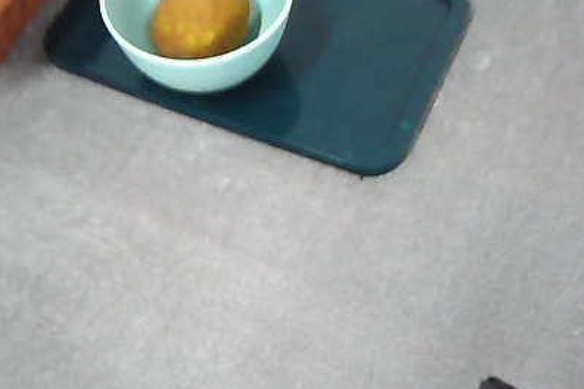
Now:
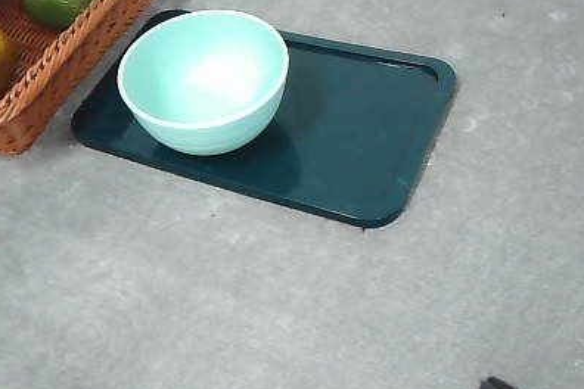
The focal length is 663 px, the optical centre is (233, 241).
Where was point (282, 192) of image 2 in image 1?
[277, 133]
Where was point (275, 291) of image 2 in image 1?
[265, 243]
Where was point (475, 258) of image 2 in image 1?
[479, 214]
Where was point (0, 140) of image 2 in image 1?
out of view
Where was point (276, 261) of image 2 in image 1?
[267, 210]
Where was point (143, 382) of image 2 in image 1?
[125, 338]
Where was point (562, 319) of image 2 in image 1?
[565, 283]
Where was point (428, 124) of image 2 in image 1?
[437, 60]
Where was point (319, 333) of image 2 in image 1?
[310, 291]
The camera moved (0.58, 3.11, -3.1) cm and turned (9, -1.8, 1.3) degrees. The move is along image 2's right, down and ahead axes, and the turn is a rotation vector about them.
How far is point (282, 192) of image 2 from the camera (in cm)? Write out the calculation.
Same point in image 1: (277, 133)
Lens distortion: small
Without the rotation = (277, 133) rotated by (-9, 1.8, -1.3) degrees = (296, 237)
Shift in y = 237 - 192 = 45 px
Pixels from centre = 237 - 241 = -4 px
Depth = (focal length * move down - pixels from centre * move ahead) / shift = (663 * 3.11 - (-4) * (-3.1)) / 45 = (2061.93 - 12.4) / 45 = 2049.53 / 45 = 45.5 cm
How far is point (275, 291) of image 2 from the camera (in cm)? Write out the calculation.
Same point in image 1: (265, 243)
Lens distortion: small
Without the rotation = (265, 243) rotated by (-9, 1.8, -1.3) degrees = (288, 347)
Shift in y = 347 - 291 = 56 px
Pixels from centre = 347 - 241 = 106 px
Depth = (focal length * move down - pixels from centre * move ahead) / shift = (663 * 3.11 - 106 * (-3.1)) / 56 = (2061.93 - (-328.6)) / 56 = 2390.53 / 56 = 42.7 cm
